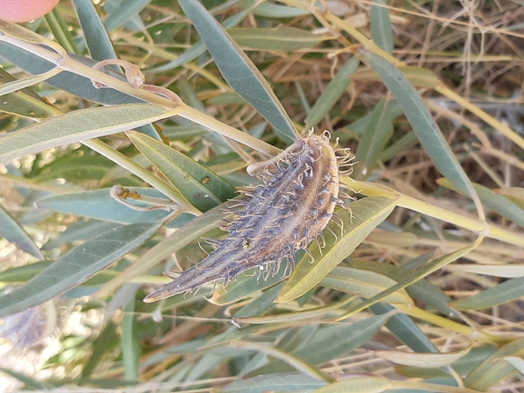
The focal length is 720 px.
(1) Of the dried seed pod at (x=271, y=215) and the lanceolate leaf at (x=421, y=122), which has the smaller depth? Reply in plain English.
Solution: The dried seed pod, by the look of it.
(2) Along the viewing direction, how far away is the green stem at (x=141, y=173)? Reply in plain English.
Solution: 0.192 meters or so.
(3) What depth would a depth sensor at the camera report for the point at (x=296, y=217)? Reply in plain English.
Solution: Its depth is about 0.174 meters.
